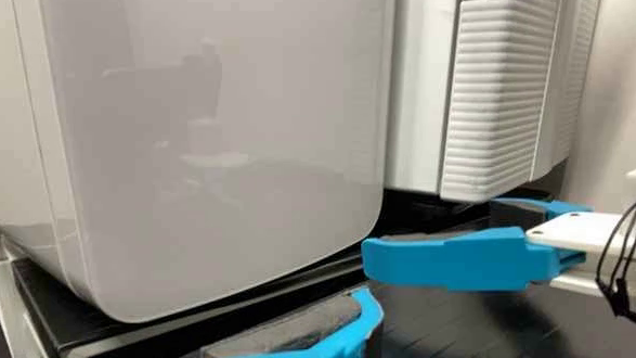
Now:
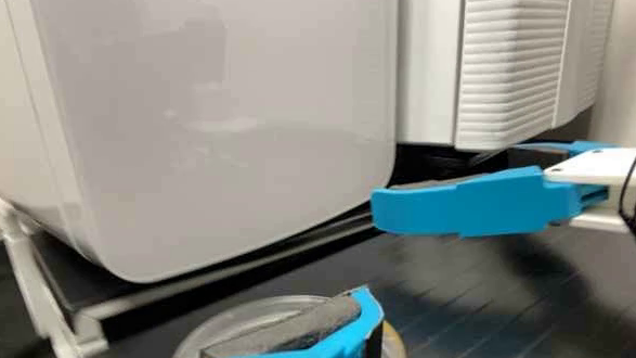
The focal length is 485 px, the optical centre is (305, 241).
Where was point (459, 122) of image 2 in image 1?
[445, 172]
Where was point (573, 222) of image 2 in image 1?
[553, 283]
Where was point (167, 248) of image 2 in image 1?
[161, 290]
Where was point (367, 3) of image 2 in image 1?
[363, 59]
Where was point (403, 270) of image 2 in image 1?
[391, 317]
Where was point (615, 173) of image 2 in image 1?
[593, 241]
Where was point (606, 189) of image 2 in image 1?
[583, 253]
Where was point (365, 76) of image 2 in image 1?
[358, 126]
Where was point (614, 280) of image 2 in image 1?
[590, 336]
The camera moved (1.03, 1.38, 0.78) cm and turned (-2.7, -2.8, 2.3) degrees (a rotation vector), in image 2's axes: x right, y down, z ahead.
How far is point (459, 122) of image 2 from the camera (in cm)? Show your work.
Same point in image 1: (445, 172)
Lens distortion: small
With the camera's turn undone = (445, 172) rotated by (2.7, 2.8, -2.3) degrees = (469, 141)
Disparity in y = 141 − 122 = 19 px
Pixels from centre = 141 − 241 = -100 px
Depth = (focal length × move down − pixels from centre × move ahead) ÷ disparity = (485 × 1.38 − (-100) × 0.78) ÷ 19 = (669.3 − (-78)) ÷ 19 = 747.3 ÷ 19 = 39.3 cm
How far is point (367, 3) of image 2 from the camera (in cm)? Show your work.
Same point in image 1: (363, 59)
Lens distortion: small
With the camera's turn undone = (363, 59) rotated by (2.7, 2.8, -2.3) degrees = (381, 28)
Disparity in y = 28 − 3 = 25 px
Pixels from centre = 28 − 241 = -213 px
Depth = (focal length × move down − pixels from centre × move ahead) ÷ disparity = (485 × 1.38 − (-213) × 0.78) ÷ 25 = (669.3 − (-166.14)) ÷ 25 = 835.44 ÷ 25 = 33.4 cm
